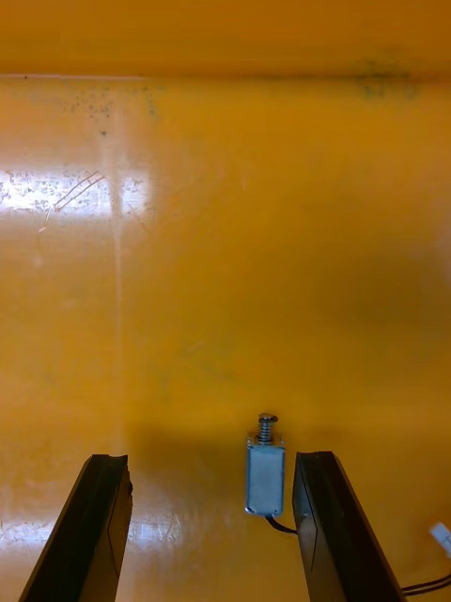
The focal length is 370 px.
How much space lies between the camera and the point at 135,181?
10.9 cm

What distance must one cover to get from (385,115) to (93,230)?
0.301ft

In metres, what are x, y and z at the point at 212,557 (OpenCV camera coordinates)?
(-0.001, 0.089, 0.122)

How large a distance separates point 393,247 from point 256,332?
0.048m

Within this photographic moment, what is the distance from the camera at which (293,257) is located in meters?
0.111

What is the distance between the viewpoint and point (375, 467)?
118 millimetres

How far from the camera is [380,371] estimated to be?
114 mm

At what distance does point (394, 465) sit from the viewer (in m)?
0.118

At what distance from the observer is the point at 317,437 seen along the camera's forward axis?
0.383 ft

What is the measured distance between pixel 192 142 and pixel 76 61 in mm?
39

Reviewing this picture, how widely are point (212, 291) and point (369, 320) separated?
0.049 meters

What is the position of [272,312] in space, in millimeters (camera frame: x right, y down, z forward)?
(17, 6, 113)

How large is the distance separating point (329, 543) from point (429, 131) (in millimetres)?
109

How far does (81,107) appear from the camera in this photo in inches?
4.18

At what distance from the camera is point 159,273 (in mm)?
112

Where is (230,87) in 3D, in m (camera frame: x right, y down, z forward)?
(0.004, -0.059, 0.105)

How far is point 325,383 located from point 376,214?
0.053 metres

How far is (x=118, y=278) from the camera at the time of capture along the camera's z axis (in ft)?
0.367
